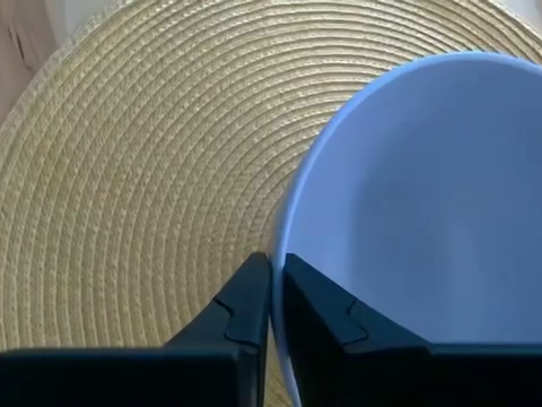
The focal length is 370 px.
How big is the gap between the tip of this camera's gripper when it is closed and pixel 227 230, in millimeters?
61

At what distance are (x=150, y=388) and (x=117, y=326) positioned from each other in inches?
5.13

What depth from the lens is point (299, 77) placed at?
185mm

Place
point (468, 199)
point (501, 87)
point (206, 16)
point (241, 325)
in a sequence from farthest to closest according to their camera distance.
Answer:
point (206, 16), point (468, 199), point (501, 87), point (241, 325)

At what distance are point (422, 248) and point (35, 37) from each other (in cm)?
19.4

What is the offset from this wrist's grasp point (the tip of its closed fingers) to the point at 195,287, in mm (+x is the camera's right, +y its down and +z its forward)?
(-35, 18, 49)

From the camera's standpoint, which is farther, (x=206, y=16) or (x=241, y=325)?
(x=206, y=16)

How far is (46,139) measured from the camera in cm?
15.1

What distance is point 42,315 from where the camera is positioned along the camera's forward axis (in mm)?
142

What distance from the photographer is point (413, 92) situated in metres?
0.126

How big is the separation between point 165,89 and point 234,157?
4.5cm

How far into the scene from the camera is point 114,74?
0.534ft

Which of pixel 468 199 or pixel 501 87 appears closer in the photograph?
pixel 501 87

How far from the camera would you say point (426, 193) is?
0.155 m

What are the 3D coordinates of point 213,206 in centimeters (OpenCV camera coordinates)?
(-2.6, 0.1, 16.6)

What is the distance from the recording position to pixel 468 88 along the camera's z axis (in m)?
0.131

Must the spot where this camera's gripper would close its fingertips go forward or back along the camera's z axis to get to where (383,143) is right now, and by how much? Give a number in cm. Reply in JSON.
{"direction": "forward", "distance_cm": 2.8}

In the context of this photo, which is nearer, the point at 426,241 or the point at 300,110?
the point at 426,241

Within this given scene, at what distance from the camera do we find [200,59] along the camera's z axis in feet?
0.571

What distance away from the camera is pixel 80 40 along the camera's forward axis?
161 millimetres

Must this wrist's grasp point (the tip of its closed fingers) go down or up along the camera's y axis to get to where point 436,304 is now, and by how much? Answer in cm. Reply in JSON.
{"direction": "down", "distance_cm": 2.4}

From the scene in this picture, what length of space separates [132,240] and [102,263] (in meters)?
0.016

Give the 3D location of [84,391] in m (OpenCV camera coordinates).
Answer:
(-0.018, 0.018, 0.034)

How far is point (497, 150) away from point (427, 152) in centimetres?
2.7

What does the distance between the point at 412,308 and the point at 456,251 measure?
31 mm

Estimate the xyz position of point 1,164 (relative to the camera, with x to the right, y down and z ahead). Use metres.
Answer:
(-0.114, -0.016, 0.146)

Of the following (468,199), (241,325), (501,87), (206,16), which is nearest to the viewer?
(241,325)
